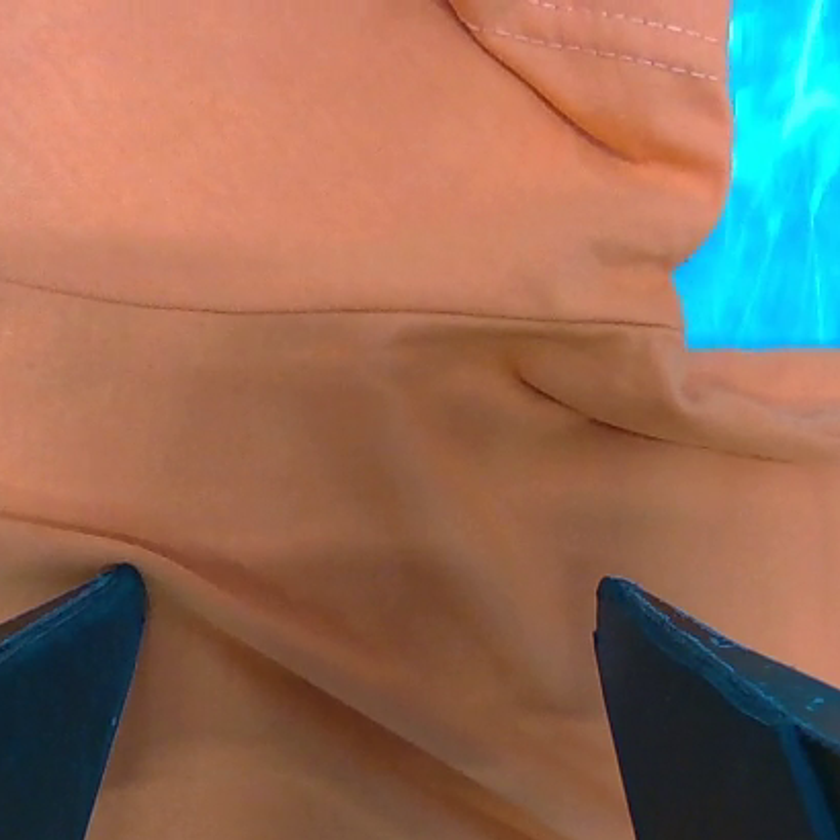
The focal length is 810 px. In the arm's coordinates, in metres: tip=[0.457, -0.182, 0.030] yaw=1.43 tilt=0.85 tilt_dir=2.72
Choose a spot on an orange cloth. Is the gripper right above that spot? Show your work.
Orange cloth: pixel (271, 306)
Going straight down, the gripper lands at: (346, 580)
Offset right in the picture ≈ -0.015 m
Offset up in the picture ≈ 0.052 m
Picture right, in the arm's axes = (cos(yaw), sin(yaw)) = (cos(1.43), sin(1.43)) = (0.140, 0.990)
Picture up, in the arm's axes = (-sin(yaw), cos(yaw)) = (-0.990, 0.140)
Move = offset right × picture right + offset up × picture up = -0.015 × (0.140, 0.990) + 0.052 × (-0.990, 0.140) = (-0.054, -0.008) m
Target = tip + move = (0.457, -0.182) + (-0.054, -0.008) = (0.403, -0.190) m
Length of the move = √((-0.054)² + (-0.008)²) = 0.055 m
Lined up (within 0.02 m)? 0.055 ≥ 0.02, so no
